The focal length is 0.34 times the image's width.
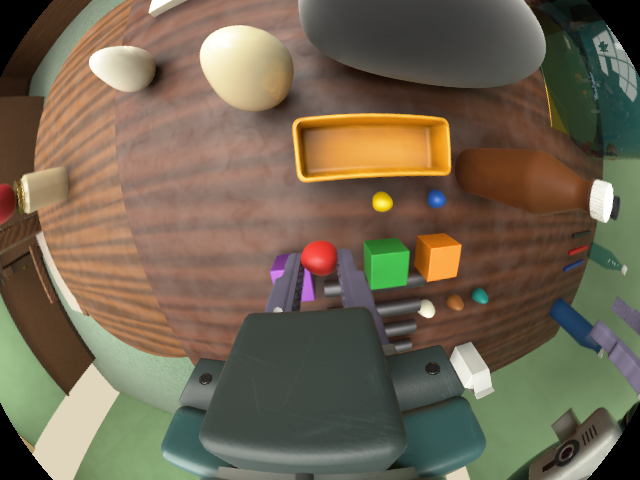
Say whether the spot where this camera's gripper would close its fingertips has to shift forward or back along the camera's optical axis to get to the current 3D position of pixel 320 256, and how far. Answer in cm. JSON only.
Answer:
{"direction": "back", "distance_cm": 2.6}

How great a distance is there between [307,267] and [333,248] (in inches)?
0.88

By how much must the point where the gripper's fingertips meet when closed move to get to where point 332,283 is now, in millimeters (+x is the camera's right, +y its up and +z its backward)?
(17, -45, -132)

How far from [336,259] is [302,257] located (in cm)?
2.3

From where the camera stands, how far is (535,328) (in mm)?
400

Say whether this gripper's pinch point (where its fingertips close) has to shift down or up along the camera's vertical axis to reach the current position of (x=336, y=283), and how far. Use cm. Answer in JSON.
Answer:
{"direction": "down", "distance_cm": 4.5}

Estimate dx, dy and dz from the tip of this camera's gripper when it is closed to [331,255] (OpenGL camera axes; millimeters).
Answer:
(7, 6, 23)

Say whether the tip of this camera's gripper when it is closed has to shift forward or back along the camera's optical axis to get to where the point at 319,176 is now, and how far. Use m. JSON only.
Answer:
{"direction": "forward", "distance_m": 0.053}

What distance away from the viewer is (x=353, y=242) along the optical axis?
0.977 feet

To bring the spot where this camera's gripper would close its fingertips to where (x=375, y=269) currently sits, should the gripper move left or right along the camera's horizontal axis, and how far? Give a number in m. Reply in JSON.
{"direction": "right", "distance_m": 0.067}

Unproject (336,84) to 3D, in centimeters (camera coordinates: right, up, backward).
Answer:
(2.1, 19.7, -22.5)

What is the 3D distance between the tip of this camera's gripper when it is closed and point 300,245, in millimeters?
135

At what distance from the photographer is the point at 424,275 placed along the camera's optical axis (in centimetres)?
27.3

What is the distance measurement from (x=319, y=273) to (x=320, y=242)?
2.1 cm

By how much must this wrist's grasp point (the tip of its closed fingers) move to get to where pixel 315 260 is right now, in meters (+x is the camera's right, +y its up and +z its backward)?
(-0.003, 0.003, 0.026)

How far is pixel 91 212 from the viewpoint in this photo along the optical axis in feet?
1.04

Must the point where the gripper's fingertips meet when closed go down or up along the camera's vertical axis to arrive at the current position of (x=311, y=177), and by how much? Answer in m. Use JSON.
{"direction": "up", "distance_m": 0.082}

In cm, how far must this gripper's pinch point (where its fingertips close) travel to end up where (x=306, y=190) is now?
13.3

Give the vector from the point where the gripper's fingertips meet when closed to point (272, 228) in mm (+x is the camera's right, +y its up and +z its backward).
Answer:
(-65, 32, -123)

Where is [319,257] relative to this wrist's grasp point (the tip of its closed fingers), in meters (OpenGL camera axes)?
(-0.001, 0.005, 0.026)
